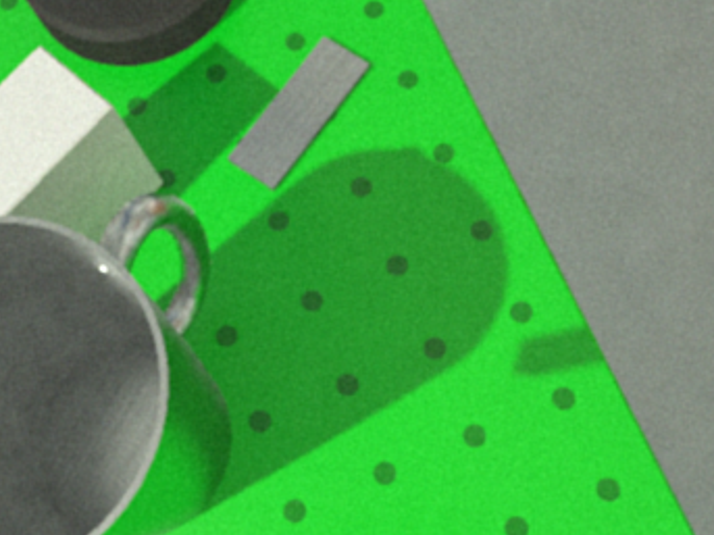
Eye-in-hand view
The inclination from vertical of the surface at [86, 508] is 89°.
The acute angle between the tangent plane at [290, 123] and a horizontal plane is 0°.
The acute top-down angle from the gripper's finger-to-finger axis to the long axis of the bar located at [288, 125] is 54°.
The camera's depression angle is 72°.
